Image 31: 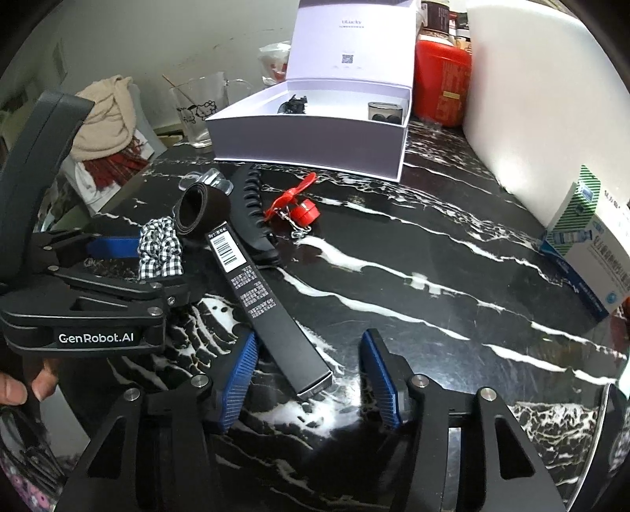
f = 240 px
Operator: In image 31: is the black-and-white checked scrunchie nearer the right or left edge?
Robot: Left.
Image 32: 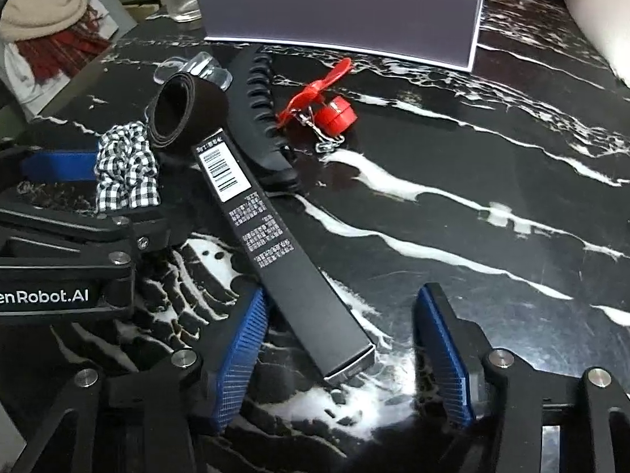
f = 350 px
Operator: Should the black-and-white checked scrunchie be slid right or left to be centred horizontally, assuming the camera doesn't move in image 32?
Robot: Right.
